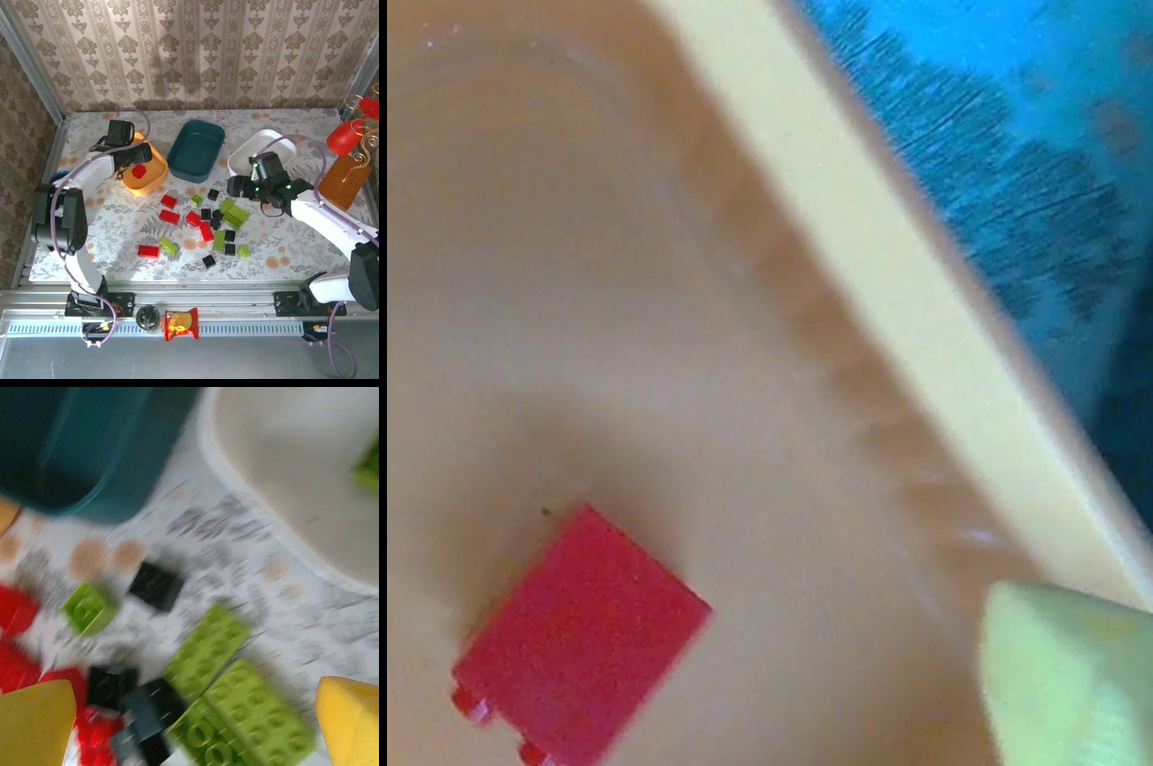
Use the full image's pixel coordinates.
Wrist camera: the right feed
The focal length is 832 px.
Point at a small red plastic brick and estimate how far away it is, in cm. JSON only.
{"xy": [583, 639], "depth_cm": 15.1}
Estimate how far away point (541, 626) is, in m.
0.15
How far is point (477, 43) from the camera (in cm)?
19.3
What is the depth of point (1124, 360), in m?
0.21
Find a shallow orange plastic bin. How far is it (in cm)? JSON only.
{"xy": [818, 179], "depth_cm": 15.3}
